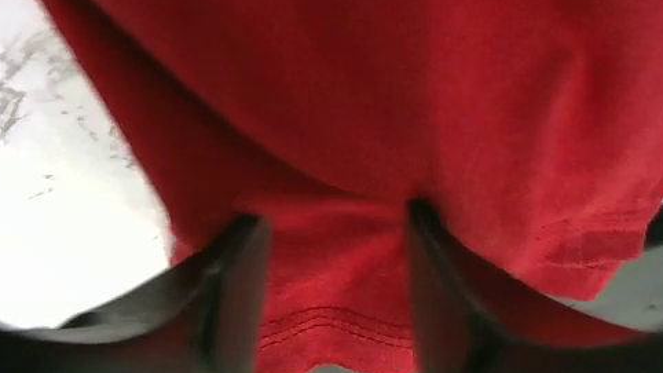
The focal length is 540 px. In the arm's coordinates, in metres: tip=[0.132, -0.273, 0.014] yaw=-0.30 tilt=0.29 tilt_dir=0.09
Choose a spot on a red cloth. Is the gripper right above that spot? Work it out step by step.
Red cloth: at (332, 19)
Going straight down, the gripper lands at: (331, 216)
Gap right in the image ≈ 0.000 m
Gap up in the image ≈ 0.063 m
Image right, in the arm's axes = (cos(yaw), sin(yaw)) = (cos(-0.30), sin(-0.30)) = (0.955, -0.296)
Image up, in the arm's axes = (-sin(yaw), cos(yaw)) = (0.296, 0.955)
Move = gap right · image right + gap up · image up = 0.000 · (0.955, -0.296) + 0.063 · (0.296, 0.955) = (0.019, 0.060) m
New position = tip + move = (0.132, -0.273) + (0.019, 0.060) = (0.151, -0.213) m
Length of the move = √(0.019² + 0.060²) = 0.063 m
Lined up (within 0.02 m)? 0.063 ≥ 0.02, so no
